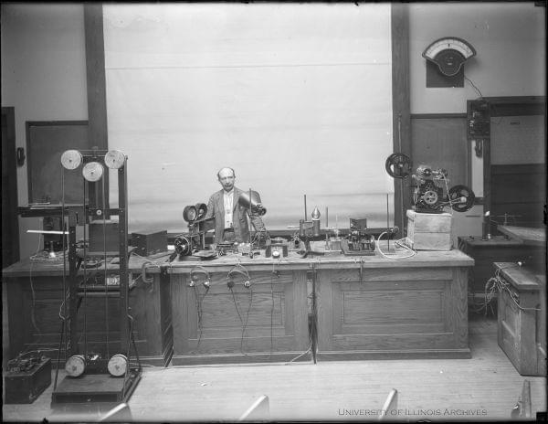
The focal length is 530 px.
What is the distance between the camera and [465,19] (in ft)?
21.9

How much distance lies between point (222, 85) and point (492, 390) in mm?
4670

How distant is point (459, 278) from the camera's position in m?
4.68

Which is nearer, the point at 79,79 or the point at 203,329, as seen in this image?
the point at 203,329

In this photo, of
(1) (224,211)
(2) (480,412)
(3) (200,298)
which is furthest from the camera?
(1) (224,211)

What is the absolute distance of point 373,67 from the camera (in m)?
6.79

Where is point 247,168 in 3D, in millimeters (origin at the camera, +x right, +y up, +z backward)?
(-351, 565, -6941)

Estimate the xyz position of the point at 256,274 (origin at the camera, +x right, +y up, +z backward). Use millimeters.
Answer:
(-157, -553, -4715)

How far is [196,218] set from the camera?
17.0 ft

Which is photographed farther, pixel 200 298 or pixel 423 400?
pixel 200 298

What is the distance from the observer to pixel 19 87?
685cm

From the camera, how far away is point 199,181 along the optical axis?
6.96m

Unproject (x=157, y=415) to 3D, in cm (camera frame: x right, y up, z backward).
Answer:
(-86, -149, -392)

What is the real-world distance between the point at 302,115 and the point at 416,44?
1691 millimetres

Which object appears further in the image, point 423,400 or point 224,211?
point 224,211

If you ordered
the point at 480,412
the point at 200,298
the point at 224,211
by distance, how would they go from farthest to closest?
the point at 224,211 → the point at 200,298 → the point at 480,412

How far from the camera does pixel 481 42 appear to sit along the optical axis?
22.0ft

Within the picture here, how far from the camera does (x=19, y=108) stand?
6910mm

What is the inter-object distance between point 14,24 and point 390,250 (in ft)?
17.9

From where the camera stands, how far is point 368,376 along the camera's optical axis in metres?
4.45

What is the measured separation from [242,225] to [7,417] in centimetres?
307

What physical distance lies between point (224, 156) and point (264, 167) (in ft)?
1.77

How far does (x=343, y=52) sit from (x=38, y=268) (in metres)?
4.40
